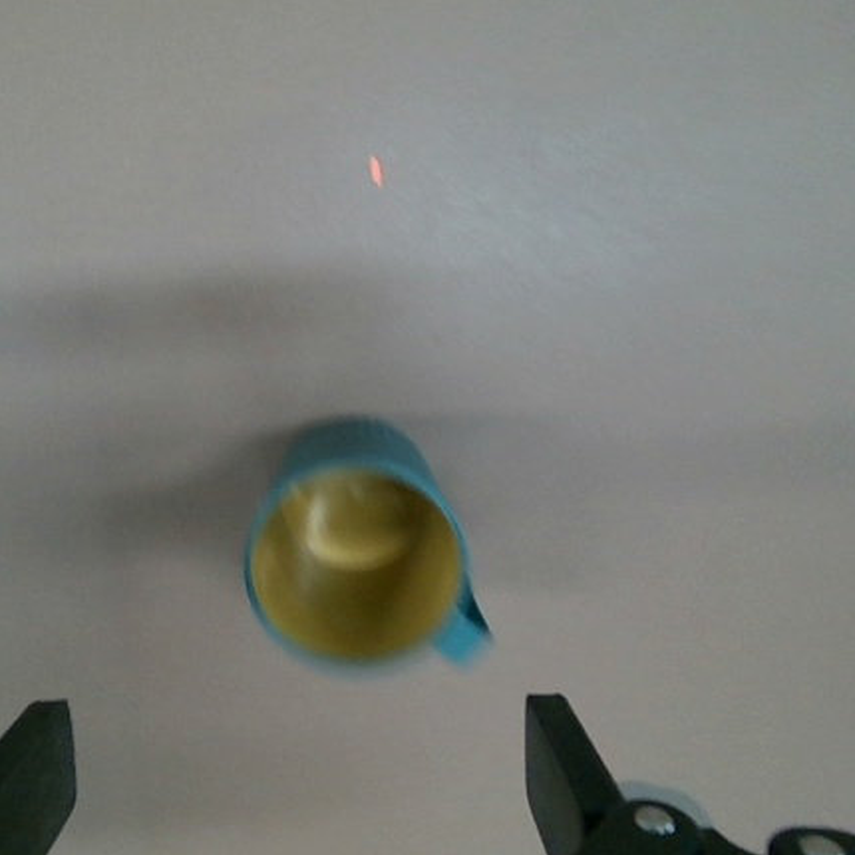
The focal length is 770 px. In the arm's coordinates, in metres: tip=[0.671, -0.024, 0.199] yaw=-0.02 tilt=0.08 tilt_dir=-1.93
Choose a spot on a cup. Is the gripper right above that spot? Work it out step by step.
Cup: pixel (356, 557)
Where the gripper would land: (335, 472)
Gap right in the image ≈ 0.010 m
Gap up in the image ≈ -0.044 m
Image right, in the arm's axes = (cos(yaw), sin(yaw)) = (cos(-0.02), sin(-0.02)) = (1.000, -0.020)
Image up, in the arm's axes = (-sin(yaw), cos(yaw)) = (0.020, 1.000)
Move = gap right × image right + gap up × image up = 0.010 × (1.000, -0.020) + (-0.044) × (0.020, 1.000) = (0.009, -0.044) m
Goal = tip + move = (0.671, -0.024) + (0.009, -0.044) = (0.680, -0.068) m
Distance to move = √(0.009² + (-0.044)²) = 0.045 m
Lined up (within 0.02 m)? 0.045 ≥ 0.02, so no
